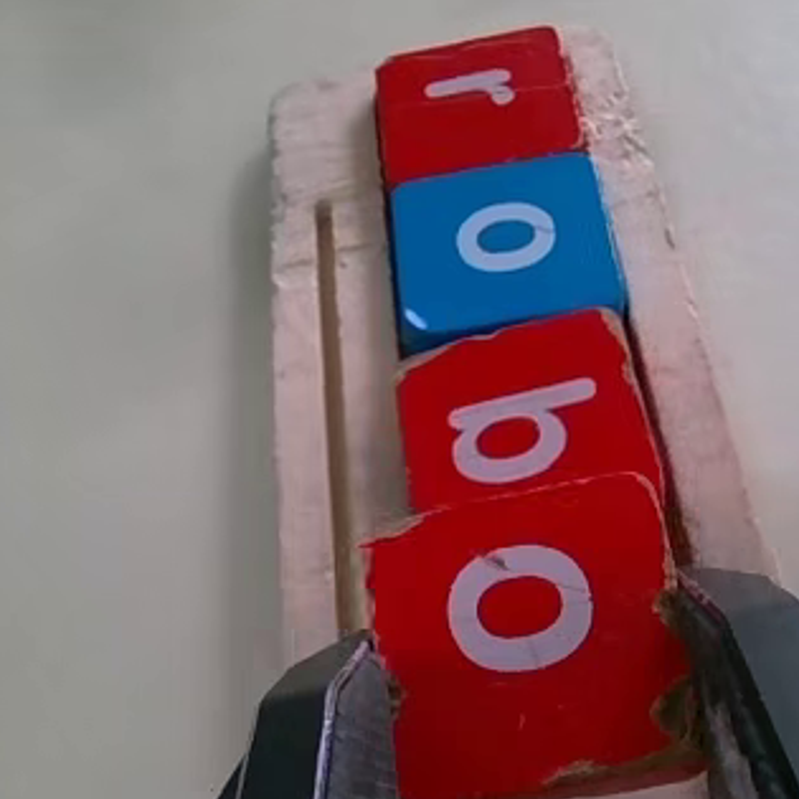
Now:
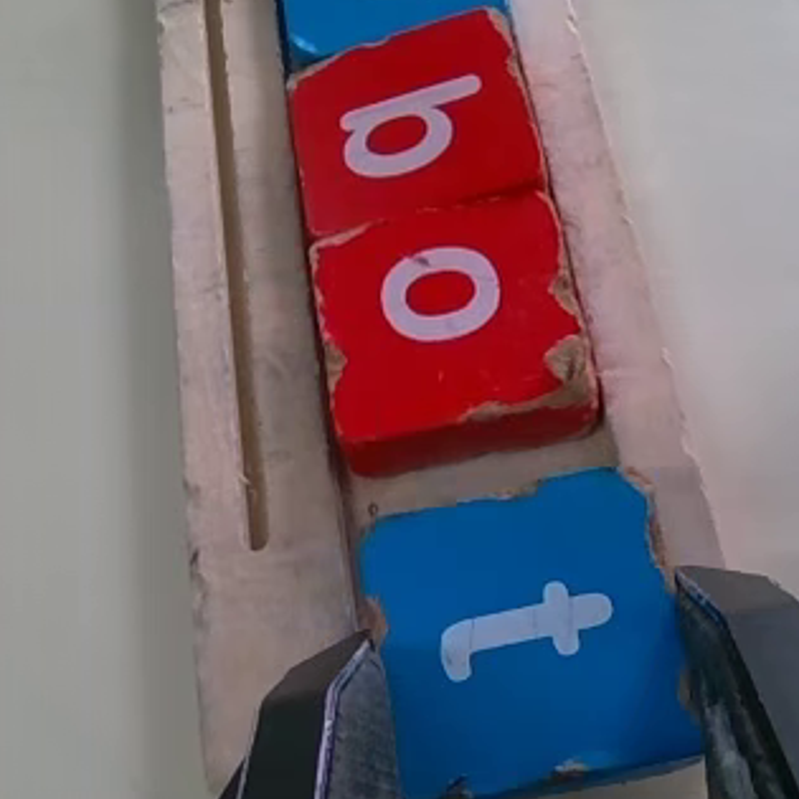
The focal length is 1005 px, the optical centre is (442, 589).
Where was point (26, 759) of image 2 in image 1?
out of view
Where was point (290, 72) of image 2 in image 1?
[402, 350]
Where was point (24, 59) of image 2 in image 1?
[136, 310]
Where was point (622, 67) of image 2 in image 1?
[739, 338]
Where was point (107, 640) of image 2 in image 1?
out of view
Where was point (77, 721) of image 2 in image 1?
out of view
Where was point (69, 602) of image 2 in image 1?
out of view
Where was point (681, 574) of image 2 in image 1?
on the gripper
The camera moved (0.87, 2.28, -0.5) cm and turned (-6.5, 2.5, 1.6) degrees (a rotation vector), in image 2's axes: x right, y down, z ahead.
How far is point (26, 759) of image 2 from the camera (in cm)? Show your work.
Same point in image 1: out of view, so can't triangulate
Depth by eye ≈ 11.3 cm
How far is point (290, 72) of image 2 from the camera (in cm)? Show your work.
Same point in image 1: (402, 350)
Lens distortion: small
Without the rotation = (402, 350) rotated by (6.5, -2.5, -1.6) degrees = (347, 227)
Parallax in y = 227 - 72 = 155 px
Pixels from centre = 227 - 589 = -362 px
Depth = (focal length * move down - pixels from centre * move ahead) / parallax = (1005 * 2.28 - (-362) * (-0.5)) / 155 = (2291.4 - 181) / 155 = 2110.4 / 155 = 13.6 cm
